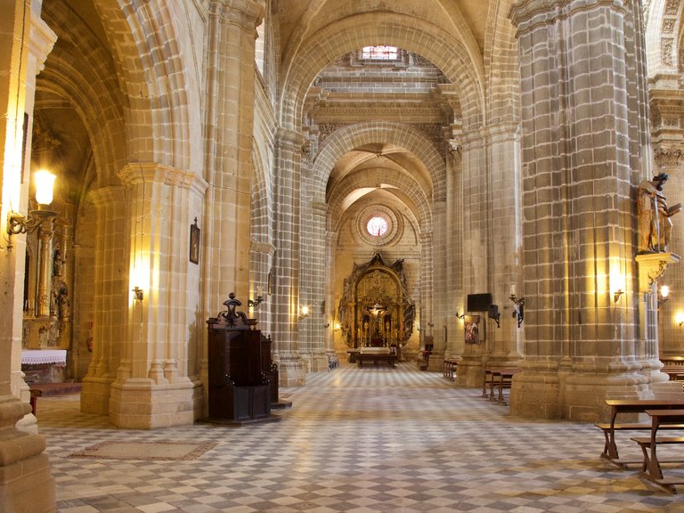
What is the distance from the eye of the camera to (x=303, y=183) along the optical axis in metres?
30.4

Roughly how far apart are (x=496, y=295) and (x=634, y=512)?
48.3ft

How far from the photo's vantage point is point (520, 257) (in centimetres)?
1986

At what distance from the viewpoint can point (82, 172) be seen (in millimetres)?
21037

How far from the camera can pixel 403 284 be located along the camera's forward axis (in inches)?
1890

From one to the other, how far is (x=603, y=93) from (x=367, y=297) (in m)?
36.6

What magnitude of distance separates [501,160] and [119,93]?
1142cm

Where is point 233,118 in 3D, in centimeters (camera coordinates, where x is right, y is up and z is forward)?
(-213, 272, 1380)

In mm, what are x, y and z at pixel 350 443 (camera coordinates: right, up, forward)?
(124, -2655, 9790)

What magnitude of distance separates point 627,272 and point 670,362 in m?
11.1

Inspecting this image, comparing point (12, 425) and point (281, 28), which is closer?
point (12, 425)

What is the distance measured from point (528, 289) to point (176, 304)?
6490 mm

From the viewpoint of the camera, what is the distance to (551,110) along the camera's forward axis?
12.9 meters

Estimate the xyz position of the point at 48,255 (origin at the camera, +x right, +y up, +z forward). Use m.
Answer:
(-8.50, 0.04, 20.57)

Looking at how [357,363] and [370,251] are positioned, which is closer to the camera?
[357,363]

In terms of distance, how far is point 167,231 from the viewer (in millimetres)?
12033

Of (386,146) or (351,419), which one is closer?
(351,419)

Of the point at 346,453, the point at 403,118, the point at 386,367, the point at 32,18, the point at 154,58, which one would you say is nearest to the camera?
the point at 32,18

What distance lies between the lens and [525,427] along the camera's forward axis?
11.1 m

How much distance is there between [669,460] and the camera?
22.7 feet

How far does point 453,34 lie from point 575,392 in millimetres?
14180

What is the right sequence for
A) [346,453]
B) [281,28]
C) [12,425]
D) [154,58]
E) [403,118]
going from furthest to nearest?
[403,118] > [281,28] > [154,58] > [346,453] > [12,425]

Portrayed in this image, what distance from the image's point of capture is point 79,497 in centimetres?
668
